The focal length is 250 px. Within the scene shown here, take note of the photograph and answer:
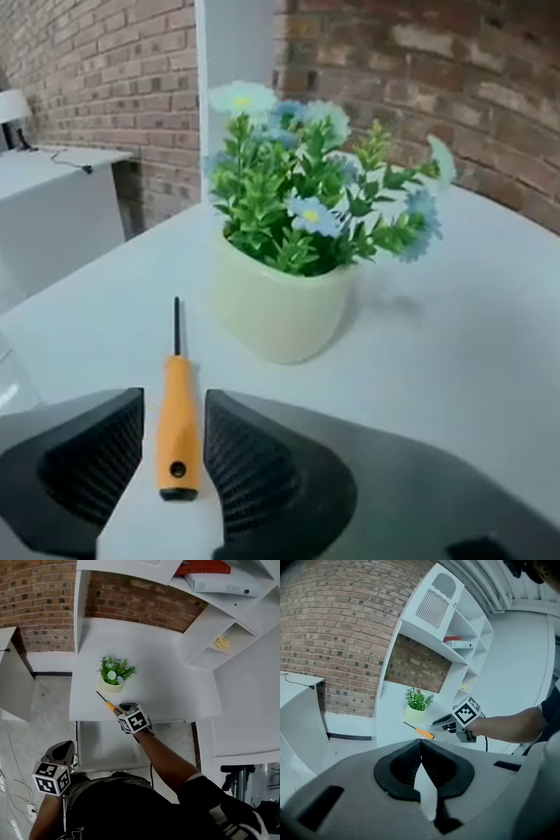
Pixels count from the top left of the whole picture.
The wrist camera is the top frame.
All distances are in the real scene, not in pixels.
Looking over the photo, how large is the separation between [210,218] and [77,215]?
2.055 feet

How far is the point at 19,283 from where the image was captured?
0.52 m

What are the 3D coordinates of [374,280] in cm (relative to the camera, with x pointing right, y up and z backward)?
(11.2, 0.0, -31.9)

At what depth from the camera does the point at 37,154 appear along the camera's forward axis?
29.12 inches

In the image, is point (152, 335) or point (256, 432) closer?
point (256, 432)

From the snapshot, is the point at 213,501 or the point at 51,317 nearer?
the point at 213,501

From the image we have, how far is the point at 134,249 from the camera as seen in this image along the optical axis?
11.21 inches

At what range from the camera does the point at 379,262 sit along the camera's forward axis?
0.35 m

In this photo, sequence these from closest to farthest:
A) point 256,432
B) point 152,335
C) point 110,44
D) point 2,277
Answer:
point 256,432
point 152,335
point 110,44
point 2,277

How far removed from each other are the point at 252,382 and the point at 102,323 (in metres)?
0.14

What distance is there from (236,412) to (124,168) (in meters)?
1.08

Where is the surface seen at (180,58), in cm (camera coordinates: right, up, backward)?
(-22.2, 63.0, -53.9)

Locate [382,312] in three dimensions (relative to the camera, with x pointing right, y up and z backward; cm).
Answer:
(10.9, -3.3, -28.1)

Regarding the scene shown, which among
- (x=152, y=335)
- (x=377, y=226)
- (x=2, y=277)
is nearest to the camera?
(x=377, y=226)

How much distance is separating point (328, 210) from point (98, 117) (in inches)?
43.60

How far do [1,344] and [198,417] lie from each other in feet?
4.53

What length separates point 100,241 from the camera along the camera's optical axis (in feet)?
2.55

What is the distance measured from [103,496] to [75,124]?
1.38 metres

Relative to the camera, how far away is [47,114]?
802 mm

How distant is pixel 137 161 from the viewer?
79.7 centimetres

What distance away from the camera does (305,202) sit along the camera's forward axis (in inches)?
6.38

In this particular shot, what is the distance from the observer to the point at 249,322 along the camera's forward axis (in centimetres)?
20.0

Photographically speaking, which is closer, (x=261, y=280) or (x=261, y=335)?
(x=261, y=280)
